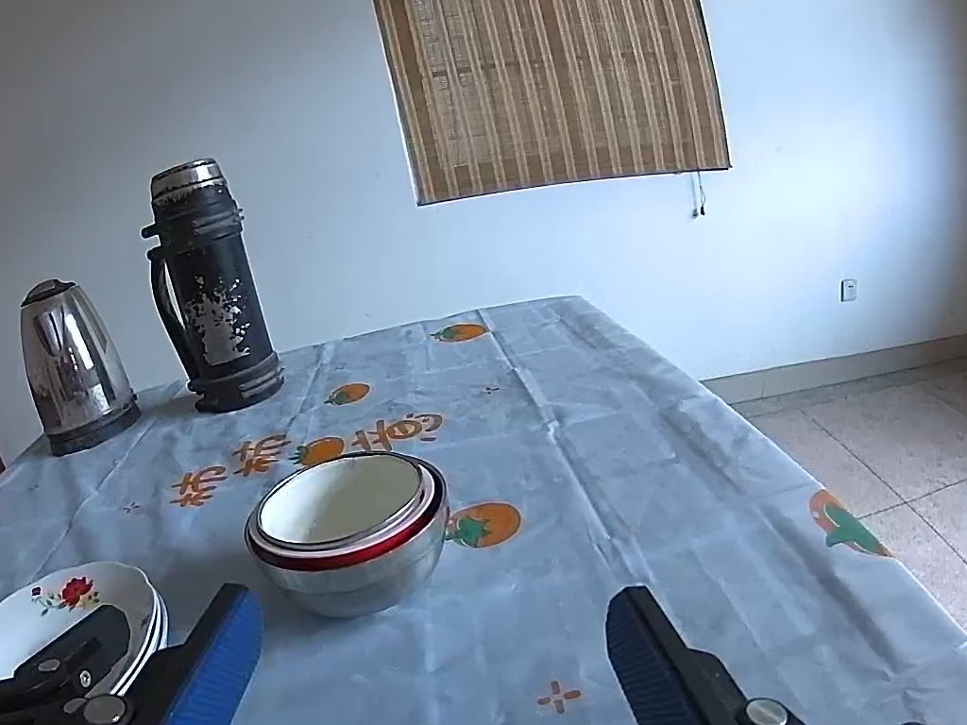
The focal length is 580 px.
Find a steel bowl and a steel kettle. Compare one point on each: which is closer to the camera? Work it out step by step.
Steel bowl: at (359, 583), depth ≈ 30.6 cm
Steel kettle: at (86, 400), depth ≈ 74.1 cm
Depths: 30.6 < 74.1
Closer: steel bowl
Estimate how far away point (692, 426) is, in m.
0.473
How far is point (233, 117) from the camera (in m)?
1.691
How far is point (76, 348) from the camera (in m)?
0.717
